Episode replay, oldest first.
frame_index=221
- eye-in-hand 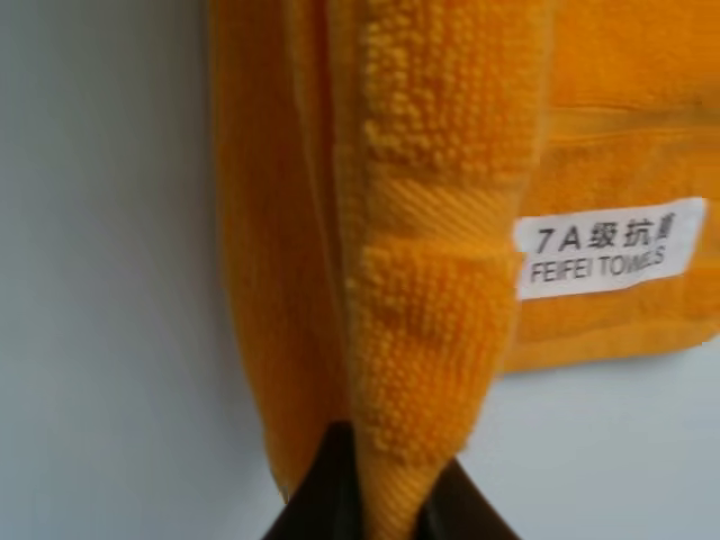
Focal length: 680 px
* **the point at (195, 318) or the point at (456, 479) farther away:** The point at (195, 318).
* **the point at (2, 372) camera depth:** 19 centimeters.
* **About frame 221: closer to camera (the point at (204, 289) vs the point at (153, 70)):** The point at (153, 70).
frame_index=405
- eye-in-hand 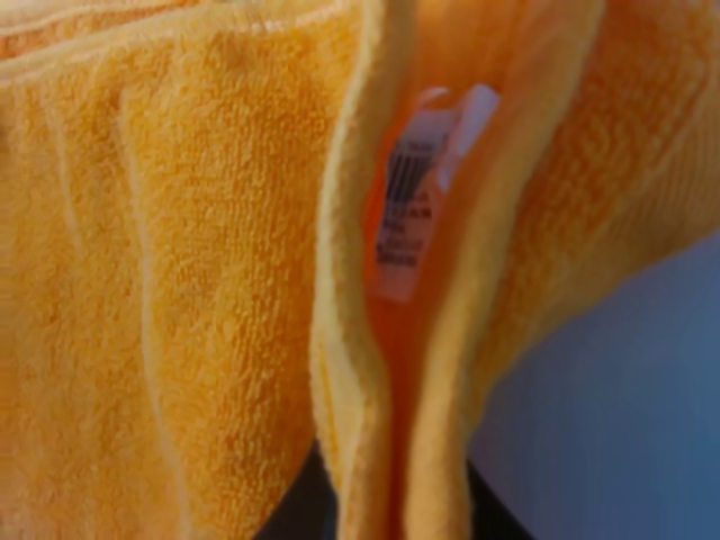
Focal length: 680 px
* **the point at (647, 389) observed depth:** 11 centimeters.
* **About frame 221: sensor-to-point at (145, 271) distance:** 19 centimeters.
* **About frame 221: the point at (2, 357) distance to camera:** 19 centimeters.
